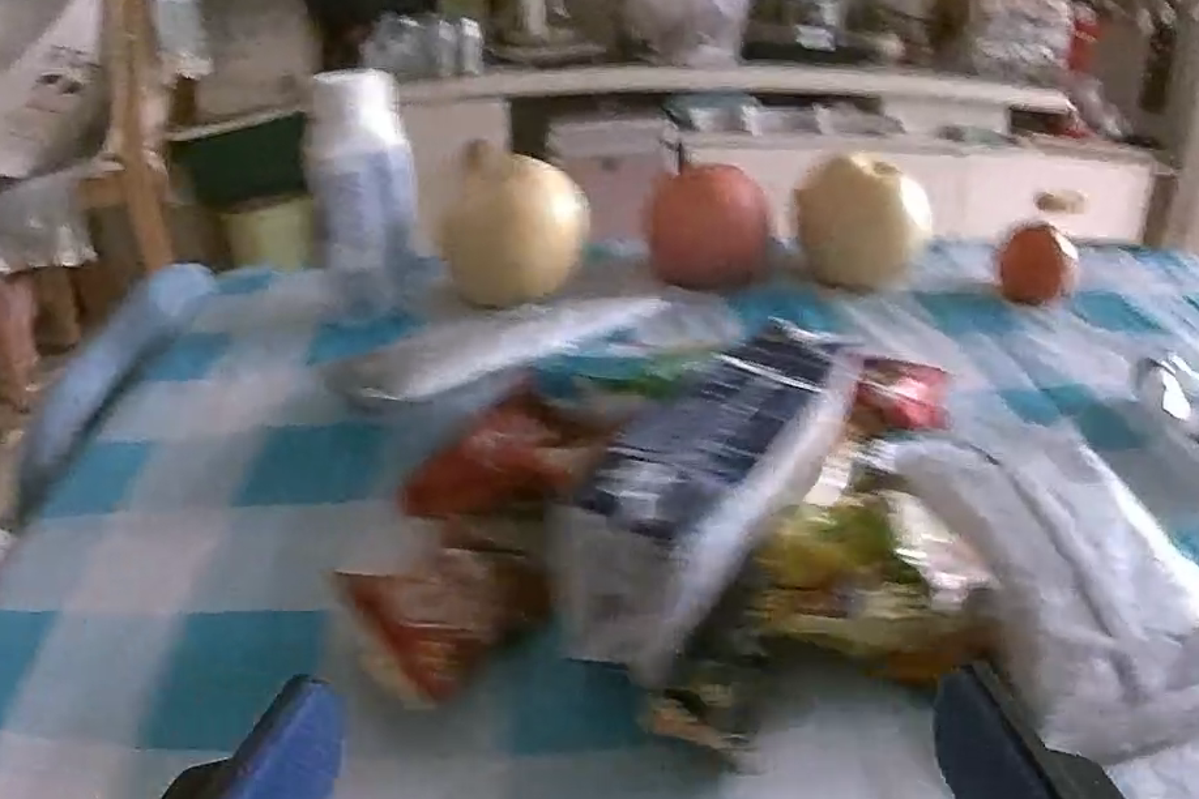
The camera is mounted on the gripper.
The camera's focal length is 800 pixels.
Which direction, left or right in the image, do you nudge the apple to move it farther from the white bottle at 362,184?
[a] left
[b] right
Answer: [b]
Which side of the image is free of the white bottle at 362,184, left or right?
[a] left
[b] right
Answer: [b]
